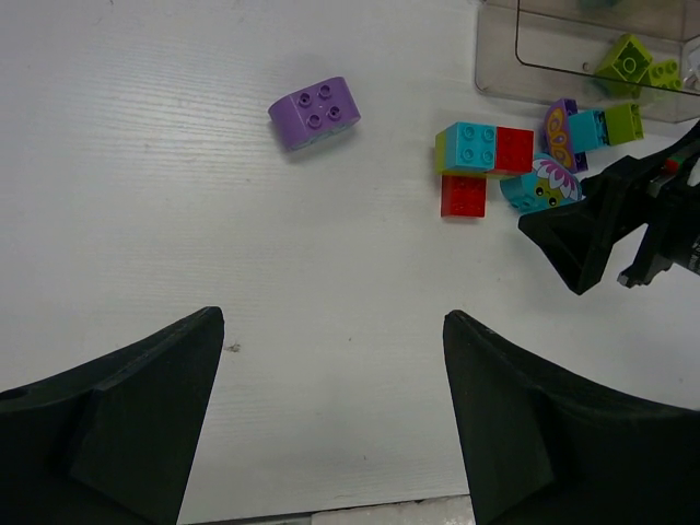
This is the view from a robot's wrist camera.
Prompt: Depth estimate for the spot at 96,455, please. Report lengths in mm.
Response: 75

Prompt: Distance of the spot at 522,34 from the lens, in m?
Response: 0.378

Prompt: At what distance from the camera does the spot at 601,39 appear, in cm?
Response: 39.5

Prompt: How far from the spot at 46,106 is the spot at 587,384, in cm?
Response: 36.5

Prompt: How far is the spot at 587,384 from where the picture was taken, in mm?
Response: 85

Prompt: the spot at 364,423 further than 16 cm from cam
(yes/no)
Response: Yes.

